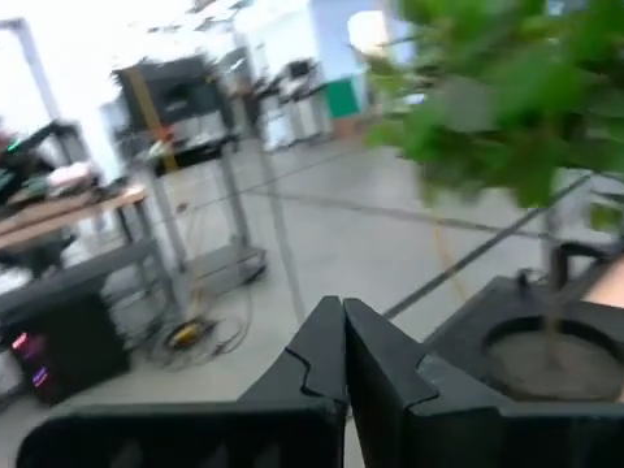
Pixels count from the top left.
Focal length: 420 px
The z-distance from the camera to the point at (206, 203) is 4.10 m.
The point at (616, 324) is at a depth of 0.49 m.
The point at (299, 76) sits 5.12 m from the camera.
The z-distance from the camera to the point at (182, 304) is 2.74 m.
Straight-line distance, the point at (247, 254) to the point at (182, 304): 0.59 m.
